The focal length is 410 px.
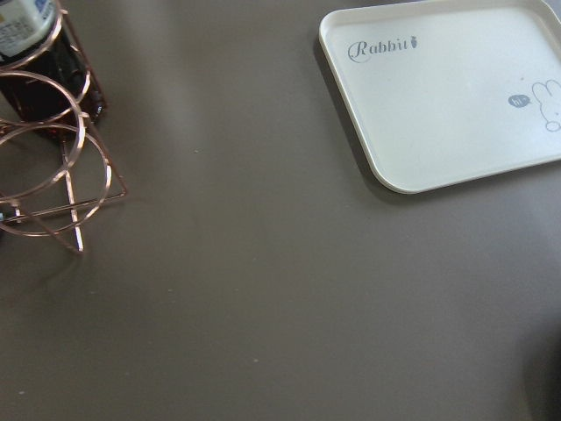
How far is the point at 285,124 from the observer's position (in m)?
0.389

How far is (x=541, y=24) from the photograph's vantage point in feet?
1.640

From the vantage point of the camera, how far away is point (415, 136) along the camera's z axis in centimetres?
40.2

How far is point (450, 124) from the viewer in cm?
41.6

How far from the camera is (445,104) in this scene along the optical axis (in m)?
0.428

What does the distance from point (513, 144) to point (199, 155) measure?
1.029 ft

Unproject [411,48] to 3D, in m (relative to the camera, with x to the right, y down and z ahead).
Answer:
(0.146, -0.184, 0.457)

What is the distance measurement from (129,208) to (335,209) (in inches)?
6.76

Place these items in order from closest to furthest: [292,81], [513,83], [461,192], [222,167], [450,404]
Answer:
[450,404] → [222,167] → [461,192] → [292,81] → [513,83]

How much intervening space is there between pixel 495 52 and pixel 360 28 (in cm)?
16.3

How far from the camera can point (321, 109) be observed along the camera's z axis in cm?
40.5

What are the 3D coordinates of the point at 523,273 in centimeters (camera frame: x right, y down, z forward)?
(21.1, 5.2, 35.3)

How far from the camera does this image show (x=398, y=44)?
0.456m

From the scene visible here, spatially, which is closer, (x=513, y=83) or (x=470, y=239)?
(x=470, y=239)

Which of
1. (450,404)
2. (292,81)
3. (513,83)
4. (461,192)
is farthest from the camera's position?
(513,83)

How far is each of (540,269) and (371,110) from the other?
0.212 m

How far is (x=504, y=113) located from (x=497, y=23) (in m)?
0.140

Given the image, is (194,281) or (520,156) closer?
(194,281)

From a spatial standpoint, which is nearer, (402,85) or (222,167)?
(222,167)

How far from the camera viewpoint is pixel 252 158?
14.43 inches

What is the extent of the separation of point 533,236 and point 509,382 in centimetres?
13.6

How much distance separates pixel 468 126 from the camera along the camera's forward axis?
41.7 cm

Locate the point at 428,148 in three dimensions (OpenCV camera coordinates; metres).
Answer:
(0.143, -0.062, 0.396)
